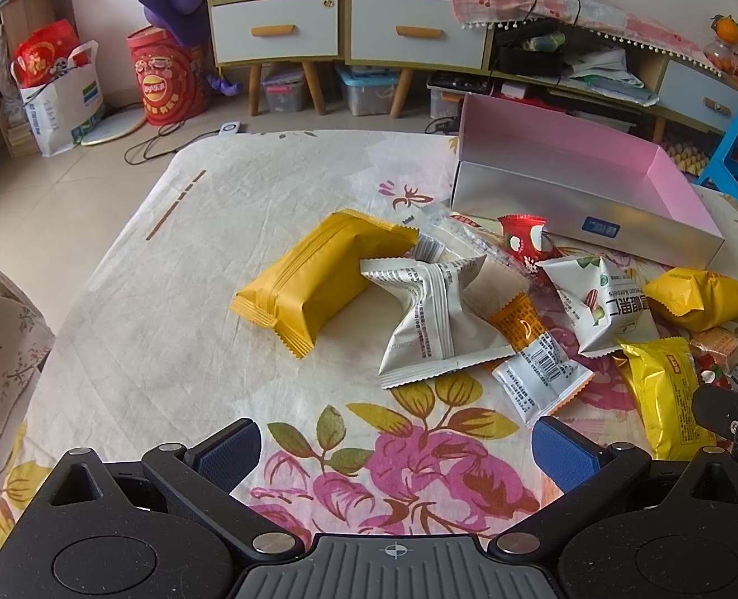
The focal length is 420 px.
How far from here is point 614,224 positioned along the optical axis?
0.291 m

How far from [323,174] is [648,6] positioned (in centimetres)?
139.7

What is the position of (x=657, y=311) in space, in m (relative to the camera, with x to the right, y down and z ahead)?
(0.217, 0.006, 0.260)

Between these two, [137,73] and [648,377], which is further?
[137,73]

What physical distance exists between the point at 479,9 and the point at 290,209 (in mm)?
902

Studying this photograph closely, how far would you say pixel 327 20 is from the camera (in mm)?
922

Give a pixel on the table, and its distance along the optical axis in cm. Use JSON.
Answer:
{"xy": [136, 336], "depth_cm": 26.1}

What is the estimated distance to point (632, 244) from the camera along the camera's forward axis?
29.8 cm

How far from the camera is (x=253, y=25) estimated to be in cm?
93.3

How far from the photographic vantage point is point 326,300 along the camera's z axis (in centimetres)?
25.4

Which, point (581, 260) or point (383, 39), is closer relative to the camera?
point (581, 260)

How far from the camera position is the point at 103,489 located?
2.64 inches

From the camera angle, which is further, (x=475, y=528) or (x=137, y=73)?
(x=137, y=73)

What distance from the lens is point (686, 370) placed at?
190mm

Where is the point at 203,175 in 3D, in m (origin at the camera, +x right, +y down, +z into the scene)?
(-0.170, -0.128, 0.391)

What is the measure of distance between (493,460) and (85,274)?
928 mm

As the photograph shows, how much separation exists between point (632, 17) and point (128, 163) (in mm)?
1549

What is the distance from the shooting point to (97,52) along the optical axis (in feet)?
3.822
